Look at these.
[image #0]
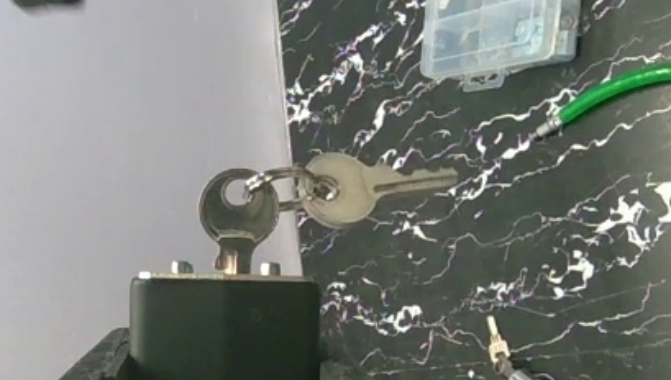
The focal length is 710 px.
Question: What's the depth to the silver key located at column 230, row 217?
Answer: 125 mm.

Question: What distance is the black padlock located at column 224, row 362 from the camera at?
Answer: 116 mm.

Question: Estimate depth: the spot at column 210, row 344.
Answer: 116 mm.

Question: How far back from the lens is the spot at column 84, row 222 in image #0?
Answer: 763 mm.

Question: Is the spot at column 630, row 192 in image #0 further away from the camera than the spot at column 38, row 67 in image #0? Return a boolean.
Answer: False

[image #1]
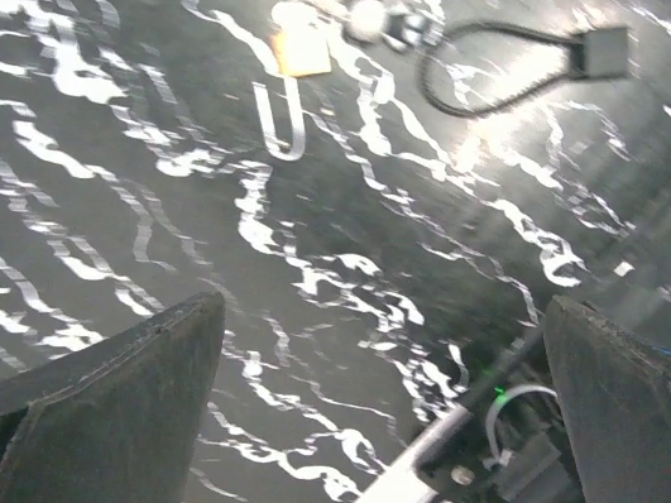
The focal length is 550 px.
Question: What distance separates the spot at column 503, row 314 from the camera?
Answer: 410 mm.

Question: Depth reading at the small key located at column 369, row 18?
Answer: 338 mm.

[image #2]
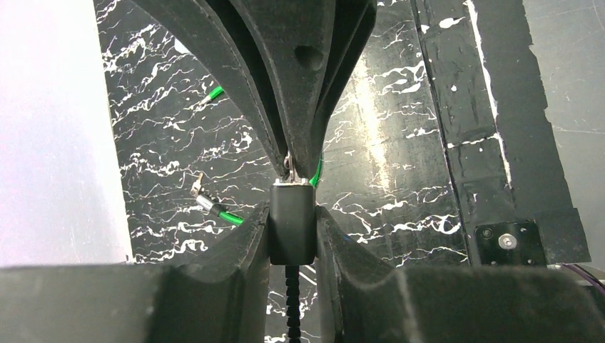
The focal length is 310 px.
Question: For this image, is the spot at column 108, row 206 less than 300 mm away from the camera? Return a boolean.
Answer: False

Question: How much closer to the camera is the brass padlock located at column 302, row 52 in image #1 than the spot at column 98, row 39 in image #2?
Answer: 416 mm.

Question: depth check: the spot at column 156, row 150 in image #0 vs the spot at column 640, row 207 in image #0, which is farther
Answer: The spot at column 156, row 150 in image #0.

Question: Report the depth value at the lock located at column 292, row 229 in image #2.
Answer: 116 mm.

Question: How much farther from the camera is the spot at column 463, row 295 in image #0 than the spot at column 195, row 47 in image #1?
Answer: 308 mm.

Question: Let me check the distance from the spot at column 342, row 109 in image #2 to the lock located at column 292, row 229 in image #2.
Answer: 398 mm.

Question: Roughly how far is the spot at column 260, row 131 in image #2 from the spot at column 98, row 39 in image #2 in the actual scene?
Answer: 867 mm.

